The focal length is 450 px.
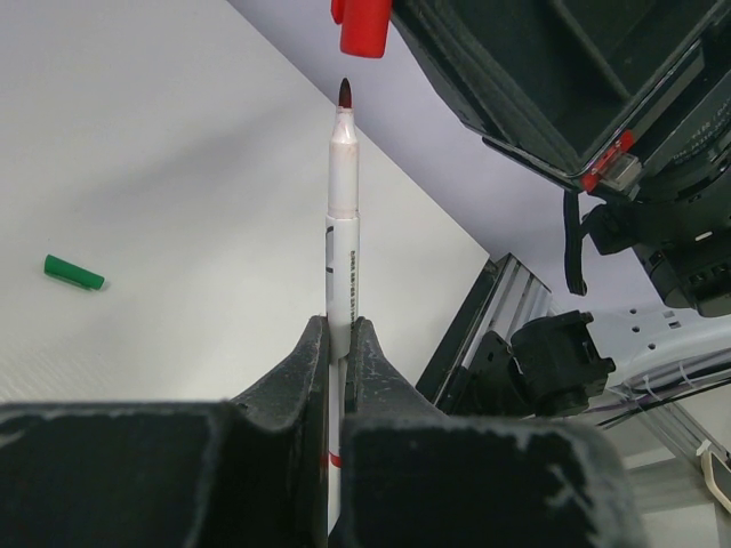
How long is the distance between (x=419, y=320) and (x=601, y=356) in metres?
0.200

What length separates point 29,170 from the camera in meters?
0.370

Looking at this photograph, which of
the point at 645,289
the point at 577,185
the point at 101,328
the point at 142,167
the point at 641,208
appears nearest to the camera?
the point at 577,185

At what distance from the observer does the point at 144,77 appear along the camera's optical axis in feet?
1.653

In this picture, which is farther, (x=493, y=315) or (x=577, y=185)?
(x=493, y=315)

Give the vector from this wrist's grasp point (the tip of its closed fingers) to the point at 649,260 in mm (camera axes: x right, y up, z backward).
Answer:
(158, 28, -99)

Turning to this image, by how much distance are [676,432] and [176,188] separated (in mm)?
817

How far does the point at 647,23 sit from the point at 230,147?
1.526 ft

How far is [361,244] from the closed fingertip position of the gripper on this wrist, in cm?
40.1

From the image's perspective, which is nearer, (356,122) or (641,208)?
(641,208)

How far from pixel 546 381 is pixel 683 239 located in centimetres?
21.6

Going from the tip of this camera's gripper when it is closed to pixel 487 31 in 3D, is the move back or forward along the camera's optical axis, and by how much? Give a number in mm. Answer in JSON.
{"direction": "back", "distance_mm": 39}

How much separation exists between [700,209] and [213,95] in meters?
0.525

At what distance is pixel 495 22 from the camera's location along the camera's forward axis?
0.360 feet

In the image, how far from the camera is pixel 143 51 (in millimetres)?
526

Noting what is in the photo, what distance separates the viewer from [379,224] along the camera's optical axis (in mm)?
587

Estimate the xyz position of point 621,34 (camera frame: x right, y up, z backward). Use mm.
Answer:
(70, 65, -119)

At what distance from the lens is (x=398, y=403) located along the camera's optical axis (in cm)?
8.6

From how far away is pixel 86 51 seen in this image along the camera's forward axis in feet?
1.567

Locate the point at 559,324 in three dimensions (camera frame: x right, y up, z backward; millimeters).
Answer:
(179, -44, -410)

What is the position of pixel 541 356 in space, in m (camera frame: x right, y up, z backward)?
(0.164, -0.074, -0.411)

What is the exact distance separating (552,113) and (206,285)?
13.49 inches

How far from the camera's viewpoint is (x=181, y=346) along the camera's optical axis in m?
0.358

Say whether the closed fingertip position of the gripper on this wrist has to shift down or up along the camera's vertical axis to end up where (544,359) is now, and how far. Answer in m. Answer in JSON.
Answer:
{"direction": "down", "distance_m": 0.057}

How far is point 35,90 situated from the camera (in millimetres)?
417

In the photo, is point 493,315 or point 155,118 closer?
point 155,118

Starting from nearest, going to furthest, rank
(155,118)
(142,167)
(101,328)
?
1. (101,328)
2. (142,167)
3. (155,118)
